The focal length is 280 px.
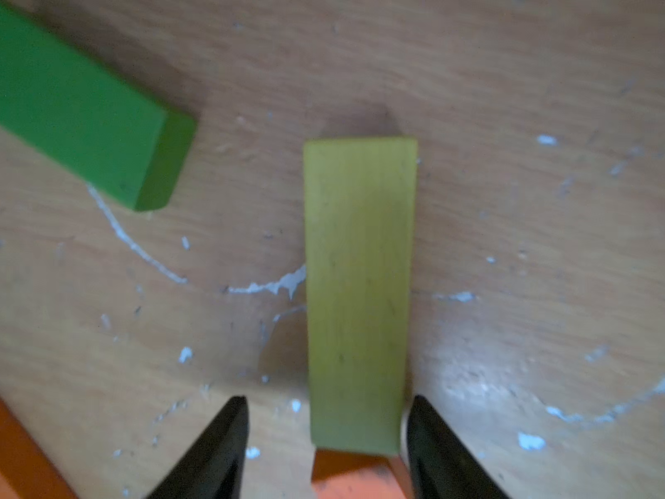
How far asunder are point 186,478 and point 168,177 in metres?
0.073

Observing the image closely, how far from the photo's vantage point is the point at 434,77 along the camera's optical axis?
75 millimetres

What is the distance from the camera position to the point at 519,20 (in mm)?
71

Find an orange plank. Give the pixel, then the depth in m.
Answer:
(354, 475), 0.092 m

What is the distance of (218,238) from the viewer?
0.294 ft

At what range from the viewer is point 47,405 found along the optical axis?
11.2 centimetres

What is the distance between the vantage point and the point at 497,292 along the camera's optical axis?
87 mm

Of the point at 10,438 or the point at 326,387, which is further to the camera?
the point at 10,438

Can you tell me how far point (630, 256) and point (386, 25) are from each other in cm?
9.0

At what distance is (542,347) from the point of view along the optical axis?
89 millimetres

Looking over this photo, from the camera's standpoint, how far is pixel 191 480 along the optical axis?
0.059 metres

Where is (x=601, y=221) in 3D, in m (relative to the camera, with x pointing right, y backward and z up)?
(0.074, -0.080, 0.007)

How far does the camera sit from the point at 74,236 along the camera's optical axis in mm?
93

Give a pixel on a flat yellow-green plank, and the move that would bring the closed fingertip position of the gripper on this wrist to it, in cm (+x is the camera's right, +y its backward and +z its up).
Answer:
(360, 293), offset (1.1, 1.9, 4.0)

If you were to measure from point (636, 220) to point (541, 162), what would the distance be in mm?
30

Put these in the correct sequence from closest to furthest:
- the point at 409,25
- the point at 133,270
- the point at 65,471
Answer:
the point at 409,25, the point at 133,270, the point at 65,471

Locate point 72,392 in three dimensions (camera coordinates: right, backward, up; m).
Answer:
(-0.106, -0.109, -0.055)

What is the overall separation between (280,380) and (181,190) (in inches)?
2.73

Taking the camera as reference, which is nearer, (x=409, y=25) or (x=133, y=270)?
(x=409, y=25)
